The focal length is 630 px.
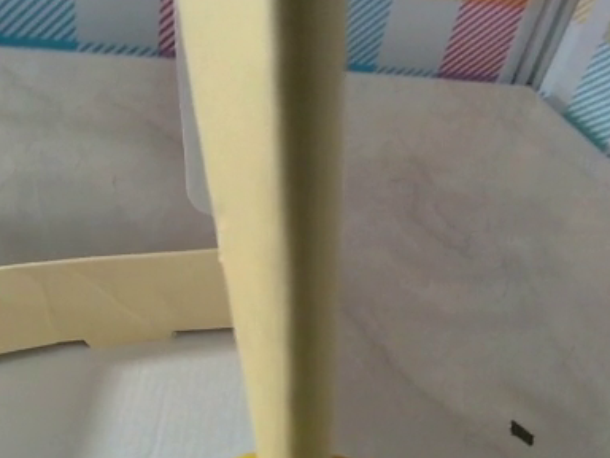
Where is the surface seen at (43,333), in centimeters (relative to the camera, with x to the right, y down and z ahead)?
(-12.6, 5.0, 29.3)

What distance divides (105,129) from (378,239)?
0.24m

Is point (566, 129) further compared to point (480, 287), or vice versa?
point (566, 129)

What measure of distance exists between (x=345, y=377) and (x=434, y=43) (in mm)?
549

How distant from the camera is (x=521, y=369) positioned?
0.38m

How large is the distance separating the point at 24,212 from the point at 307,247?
1.341 feet

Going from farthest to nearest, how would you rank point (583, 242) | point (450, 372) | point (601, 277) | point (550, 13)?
point (550, 13), point (583, 242), point (601, 277), point (450, 372)

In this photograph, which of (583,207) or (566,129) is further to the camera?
(566,129)

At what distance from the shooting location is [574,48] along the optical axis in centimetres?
75.6

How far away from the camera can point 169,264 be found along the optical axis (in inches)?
11.63

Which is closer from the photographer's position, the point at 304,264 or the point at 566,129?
the point at 304,264

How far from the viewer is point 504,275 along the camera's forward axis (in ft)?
1.49

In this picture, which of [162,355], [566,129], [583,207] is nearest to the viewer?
[162,355]

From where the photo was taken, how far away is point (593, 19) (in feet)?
2.39

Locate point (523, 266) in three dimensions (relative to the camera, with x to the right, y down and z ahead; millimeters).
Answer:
(162, 28, 468)

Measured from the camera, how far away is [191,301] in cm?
31.1

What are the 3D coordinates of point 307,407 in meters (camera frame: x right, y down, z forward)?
(0.000, 0.015, 0.052)

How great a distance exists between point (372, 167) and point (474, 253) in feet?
0.41

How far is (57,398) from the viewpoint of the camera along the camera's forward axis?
283 millimetres

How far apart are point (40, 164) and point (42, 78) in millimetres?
145

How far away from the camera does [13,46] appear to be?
26.15 inches

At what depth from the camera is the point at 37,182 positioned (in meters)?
0.44

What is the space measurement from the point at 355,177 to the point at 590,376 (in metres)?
0.24
